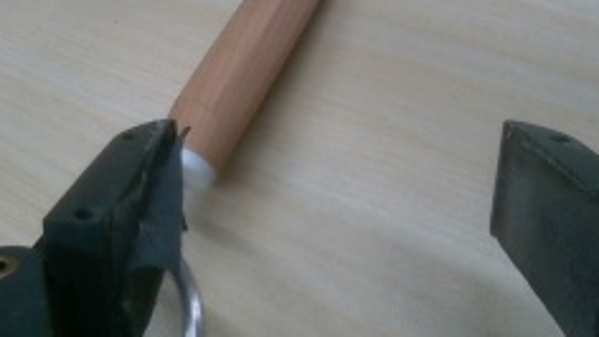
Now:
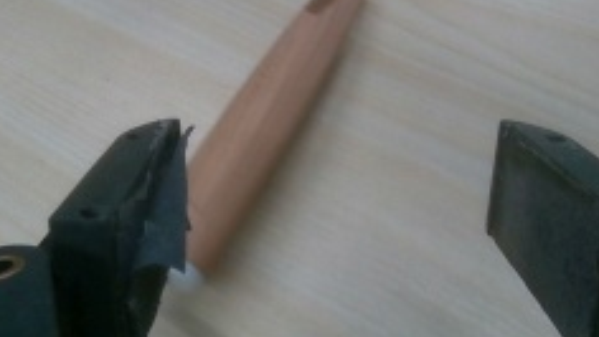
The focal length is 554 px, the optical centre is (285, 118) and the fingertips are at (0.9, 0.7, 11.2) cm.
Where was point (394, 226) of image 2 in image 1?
[394, 120]
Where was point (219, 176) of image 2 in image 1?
[221, 91]
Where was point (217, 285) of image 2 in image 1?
[226, 190]
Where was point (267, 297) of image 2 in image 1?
[274, 195]
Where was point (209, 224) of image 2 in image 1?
[214, 135]
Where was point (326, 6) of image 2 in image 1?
out of view
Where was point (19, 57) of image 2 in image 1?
[35, 13]
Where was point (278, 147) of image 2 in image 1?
[278, 61]
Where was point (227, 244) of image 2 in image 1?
[233, 152]
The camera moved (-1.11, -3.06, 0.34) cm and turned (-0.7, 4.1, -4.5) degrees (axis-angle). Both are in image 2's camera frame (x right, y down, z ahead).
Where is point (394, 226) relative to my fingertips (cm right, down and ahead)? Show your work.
Same point in image 1: (394, 120)
Lens distortion: small
Without the rotation = (394, 120) rotated by (0.7, -4.1, 4.5) degrees = (353, 120)
Shift in y = 120 - 226 = -106 px
Pixels from centre = 120 - 118 = 2 px
Depth = (focal length · move down - pixels from centre · move ahead) / shift = (554 · (-3.06) - 2 · 0.34) / (-106) = (-1695.24 - 0.68) / (-106) = -1695.92 / (-106) = 16.0 cm
Right of the camera = (x - centre x) · depth / focal length = (394 - 285) · 16.0 / 554 = 3.1 cm
Down from the camera = (y - centre y) · depth / focal length = (226 - 118) · 16.0 / 554 = 3.1 cm
Offset = (right, down, depth) - fingertips = (3.1, 3.1, 16.0) - (0.9, 0.7, 11.2) = (2.2, 2.4, 4.8) cm
Between the fingers? no
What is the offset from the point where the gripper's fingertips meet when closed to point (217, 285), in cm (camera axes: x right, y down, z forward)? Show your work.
Same point in image 1: (226, 190)
Lens distortion: small
Without the rotation = (226, 190) rotated by (0.7, -4.1, 4.5) degrees = (180, 177)
Shift in y = 177 - 285 = -108 px
Pixels from centre = 177 - 118 = 59 px
Depth = (focal length · move down - pixels from centre · move ahead) / shift = (554 · (-3.06) - 59 · 0.34) / (-108) = (-1695.24 - 20.06) / (-108) = -1715.3 / (-108) = 15.9 cm
Right of the camera = (x - centre x) · depth / focal length = (217 - 285) · 15.9 / 554 = -2.0 cm
Down from the camera = (y - centre y) · depth / focal length = (285 - 118) · 15.9 / 554 = 4.8 cm
Offset = (right, down, depth) - fingertips = (-2.0, 4.8, 15.9) - (0.9, 0.7, 11.2) = (-2.9, 4.1, 4.7) cm
Between the fingers? no
